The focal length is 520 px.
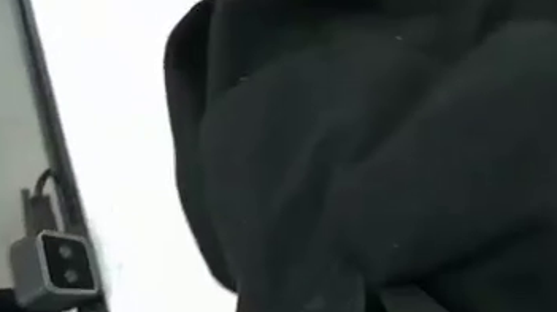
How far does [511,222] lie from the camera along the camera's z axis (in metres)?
0.103

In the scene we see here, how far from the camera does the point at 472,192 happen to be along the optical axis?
4.07 inches

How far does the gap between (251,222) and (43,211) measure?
0.282 meters

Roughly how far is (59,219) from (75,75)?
0.404 feet

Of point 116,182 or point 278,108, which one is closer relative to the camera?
point 278,108

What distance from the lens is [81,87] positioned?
1.413 feet

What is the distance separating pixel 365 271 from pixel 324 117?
0.046 meters

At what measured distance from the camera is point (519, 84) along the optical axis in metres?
0.115

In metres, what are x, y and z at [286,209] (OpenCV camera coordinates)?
(0.002, 0.013, 0.123)

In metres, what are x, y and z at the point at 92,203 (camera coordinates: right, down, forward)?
(-0.137, 0.036, 0.389)

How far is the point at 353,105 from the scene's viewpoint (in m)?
0.127

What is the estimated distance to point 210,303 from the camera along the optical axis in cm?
33.3

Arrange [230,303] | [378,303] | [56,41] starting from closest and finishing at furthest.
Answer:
1. [378,303]
2. [230,303]
3. [56,41]

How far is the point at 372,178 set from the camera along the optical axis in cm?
10.8

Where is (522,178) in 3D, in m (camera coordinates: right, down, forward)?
(0.052, 0.005, 0.107)

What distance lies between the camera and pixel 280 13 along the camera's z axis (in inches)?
6.27

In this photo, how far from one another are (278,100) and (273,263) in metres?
0.045

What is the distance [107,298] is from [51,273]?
0.048m

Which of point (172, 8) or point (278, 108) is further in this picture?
point (172, 8)

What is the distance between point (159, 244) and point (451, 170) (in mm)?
287

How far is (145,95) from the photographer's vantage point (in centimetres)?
40.6

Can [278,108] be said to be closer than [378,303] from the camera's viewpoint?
No

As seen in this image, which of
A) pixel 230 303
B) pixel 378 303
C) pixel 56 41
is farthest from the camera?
pixel 56 41
